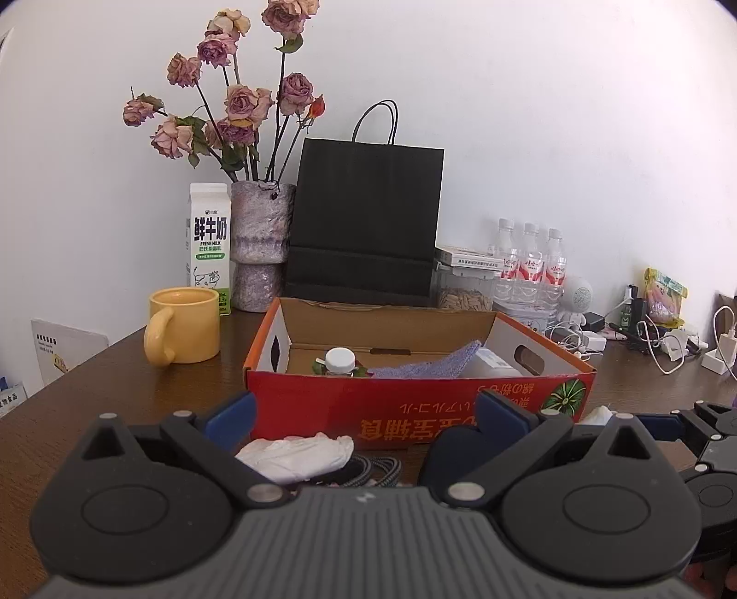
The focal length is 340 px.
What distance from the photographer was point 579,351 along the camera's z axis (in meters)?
0.562

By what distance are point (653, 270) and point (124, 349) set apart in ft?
3.727

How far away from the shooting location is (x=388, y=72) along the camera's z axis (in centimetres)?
61.4

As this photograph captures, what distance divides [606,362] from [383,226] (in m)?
0.490

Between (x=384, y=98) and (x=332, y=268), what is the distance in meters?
0.385

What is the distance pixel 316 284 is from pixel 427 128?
0.400 m

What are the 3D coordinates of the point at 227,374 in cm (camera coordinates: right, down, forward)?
(-16.3, 7.8, 37.7)

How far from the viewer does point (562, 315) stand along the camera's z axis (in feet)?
2.279

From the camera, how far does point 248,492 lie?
0.191 ft

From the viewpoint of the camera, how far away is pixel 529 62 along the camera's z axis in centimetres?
59.4

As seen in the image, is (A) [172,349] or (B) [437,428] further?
(A) [172,349]

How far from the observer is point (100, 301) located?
740 millimetres

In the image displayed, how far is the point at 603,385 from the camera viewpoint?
426 mm

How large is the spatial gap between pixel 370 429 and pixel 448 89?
694 mm

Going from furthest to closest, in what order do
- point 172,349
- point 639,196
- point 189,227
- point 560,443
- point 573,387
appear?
point 639,196
point 189,227
point 172,349
point 573,387
point 560,443

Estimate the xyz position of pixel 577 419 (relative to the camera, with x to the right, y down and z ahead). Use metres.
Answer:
(0.225, 0.120, 0.304)

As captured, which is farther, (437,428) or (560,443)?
(437,428)

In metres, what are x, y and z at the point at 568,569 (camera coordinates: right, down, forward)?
(0.031, 0.040, 0.034)

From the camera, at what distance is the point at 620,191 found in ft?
2.164

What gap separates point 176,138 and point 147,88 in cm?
42.2

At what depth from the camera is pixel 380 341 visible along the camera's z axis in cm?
48.9

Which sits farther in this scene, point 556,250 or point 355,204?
point 556,250

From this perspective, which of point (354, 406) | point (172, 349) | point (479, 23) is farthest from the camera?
point (479, 23)
